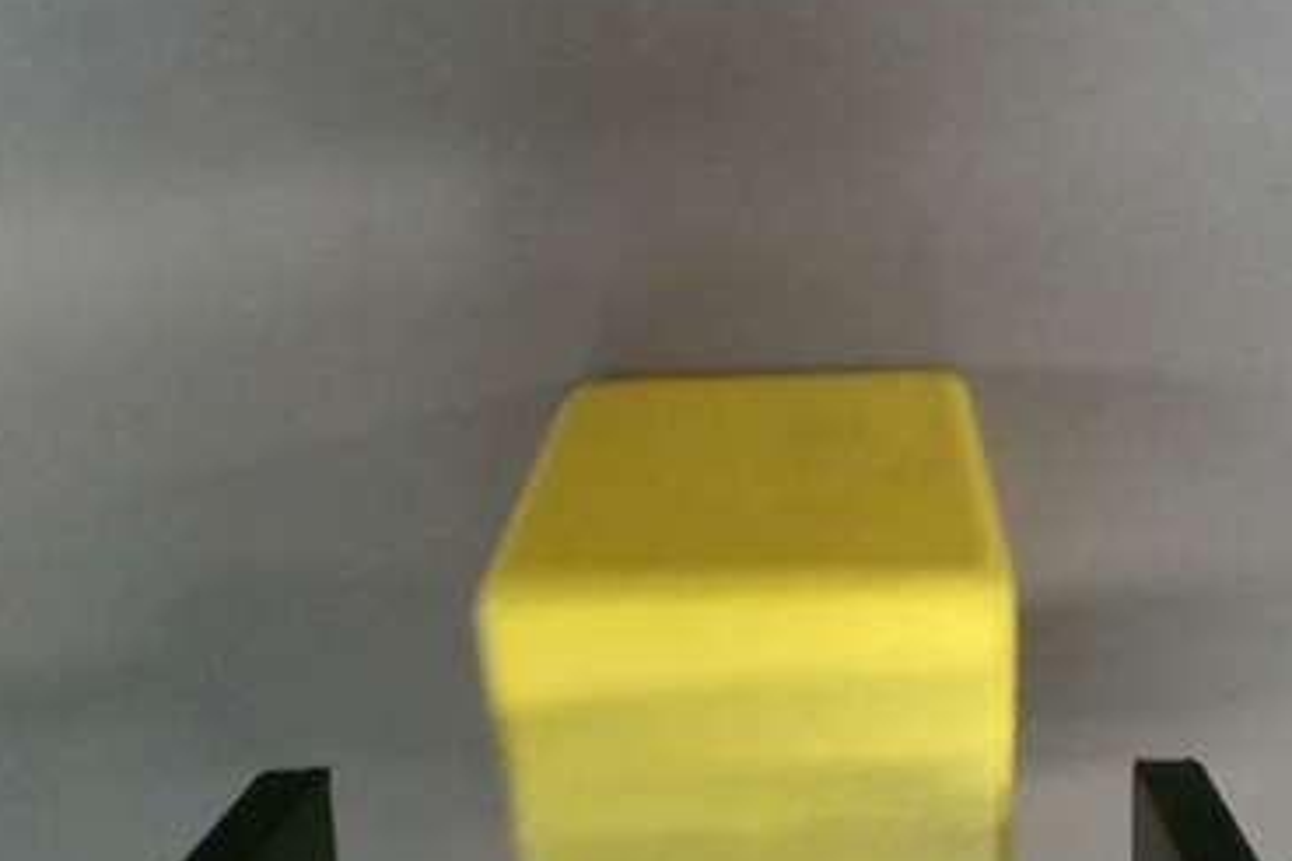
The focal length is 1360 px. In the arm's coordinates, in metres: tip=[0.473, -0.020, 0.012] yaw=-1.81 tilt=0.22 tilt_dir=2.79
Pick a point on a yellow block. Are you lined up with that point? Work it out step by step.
Yellow block: at (751, 607)
Spot straight below the gripper: (735, 789)
Offset right in the picture: about 0.004 m
Offset up in the picture: about 0.045 m
Picture right, in the arm's axes = (cos(yaw), sin(yaw)) = (cos(-1.81), sin(-1.81)) = (-0.237, -0.972)
Picture up, in the arm's axes = (-sin(yaw), cos(yaw)) = (0.972, -0.237)
Move = offset right * picture right + offset up * picture up = 0.004 * (-0.237, -0.972) + 0.045 * (0.972, -0.237) = (0.043, -0.015) m
Goal = tip + move = (0.473, -0.020) + (0.043, -0.015) = (0.516, -0.035) m
Distance to move = sqrt(0.043^2 + (-0.015)^2) = 0.046 m
Lined up (within 0.02 m)? 0.046 >= 0.02, so no
